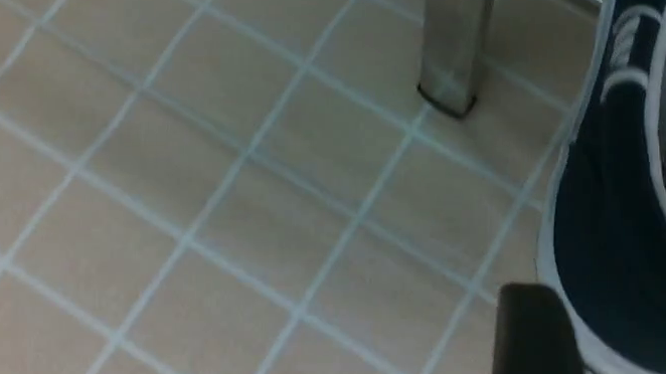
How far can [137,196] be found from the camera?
33.7 cm

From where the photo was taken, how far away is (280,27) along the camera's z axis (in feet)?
1.18

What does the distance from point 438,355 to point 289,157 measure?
0.297ft

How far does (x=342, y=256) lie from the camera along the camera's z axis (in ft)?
1.08

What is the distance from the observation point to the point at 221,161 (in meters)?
0.34

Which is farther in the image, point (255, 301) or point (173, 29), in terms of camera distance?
point (173, 29)

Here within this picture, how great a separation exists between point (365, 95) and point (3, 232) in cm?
14.0

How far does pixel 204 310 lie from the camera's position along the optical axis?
0.32 metres

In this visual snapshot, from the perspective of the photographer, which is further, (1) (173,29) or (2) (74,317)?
(1) (173,29)

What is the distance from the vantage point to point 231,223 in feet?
1.09

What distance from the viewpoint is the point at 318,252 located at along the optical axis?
329 mm

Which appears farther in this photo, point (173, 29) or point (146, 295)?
point (173, 29)

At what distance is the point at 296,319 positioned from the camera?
12.69 inches

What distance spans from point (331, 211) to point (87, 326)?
9.3 centimetres

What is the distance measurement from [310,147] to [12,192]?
108 millimetres

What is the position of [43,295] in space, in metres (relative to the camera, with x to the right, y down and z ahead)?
(-0.100, 0.037, 0.326)

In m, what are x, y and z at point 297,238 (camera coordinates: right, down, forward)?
(-0.013, 0.019, 0.331)

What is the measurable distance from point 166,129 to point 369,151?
0.252 feet

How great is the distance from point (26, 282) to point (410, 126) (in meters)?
0.15

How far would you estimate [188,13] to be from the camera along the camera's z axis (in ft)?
1.18

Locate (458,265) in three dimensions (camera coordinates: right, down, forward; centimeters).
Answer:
(4.5, 2.8, 32.7)
